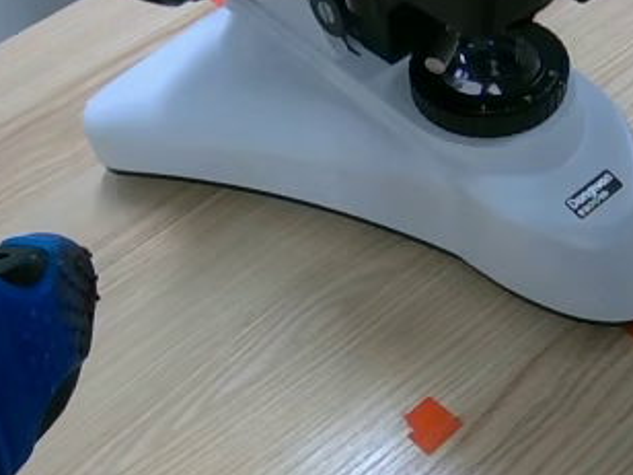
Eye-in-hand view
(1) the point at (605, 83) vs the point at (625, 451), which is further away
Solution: The point at (605, 83)
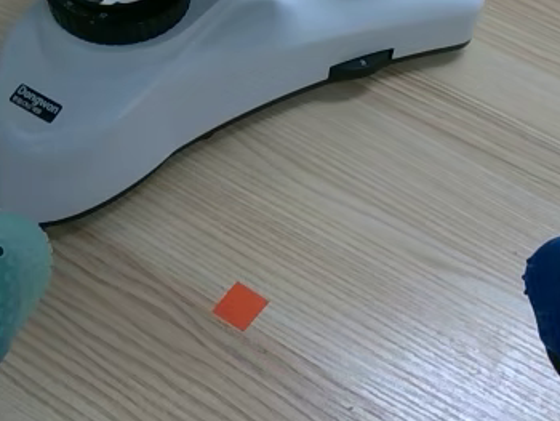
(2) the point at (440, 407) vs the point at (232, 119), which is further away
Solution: The point at (232, 119)
